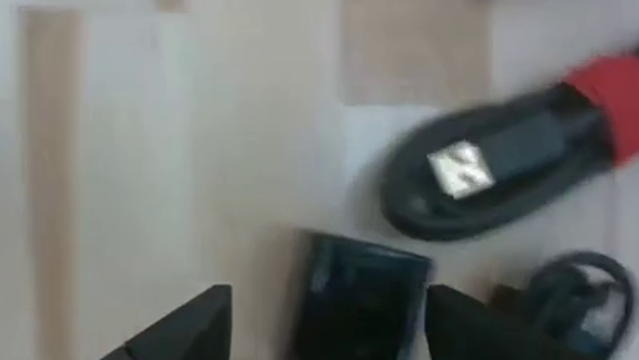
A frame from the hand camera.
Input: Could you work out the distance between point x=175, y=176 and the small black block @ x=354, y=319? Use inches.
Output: Roughly 2.5 inches.
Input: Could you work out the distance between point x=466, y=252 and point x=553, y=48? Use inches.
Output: Roughly 2.7 inches.
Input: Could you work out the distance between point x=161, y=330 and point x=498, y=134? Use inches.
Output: Roughly 4.0 inches.
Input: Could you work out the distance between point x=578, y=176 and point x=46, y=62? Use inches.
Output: Roughly 5.8 inches.
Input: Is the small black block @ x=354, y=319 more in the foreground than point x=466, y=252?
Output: Yes.
